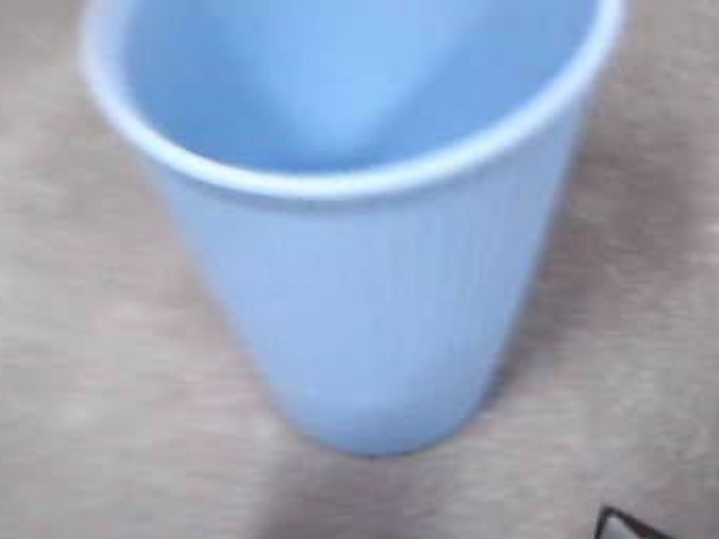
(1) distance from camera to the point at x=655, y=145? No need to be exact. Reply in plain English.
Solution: Its depth is about 27 centimeters.
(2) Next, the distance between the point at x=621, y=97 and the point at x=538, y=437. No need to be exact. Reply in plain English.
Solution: Estimated: 11 centimeters.
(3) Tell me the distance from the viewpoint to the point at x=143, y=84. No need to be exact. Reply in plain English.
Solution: 16 centimeters.
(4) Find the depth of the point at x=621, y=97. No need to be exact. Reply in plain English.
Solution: The point at x=621, y=97 sits about 28 centimeters away.
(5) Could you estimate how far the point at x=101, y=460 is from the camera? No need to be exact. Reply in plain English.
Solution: 22 centimeters from the camera.
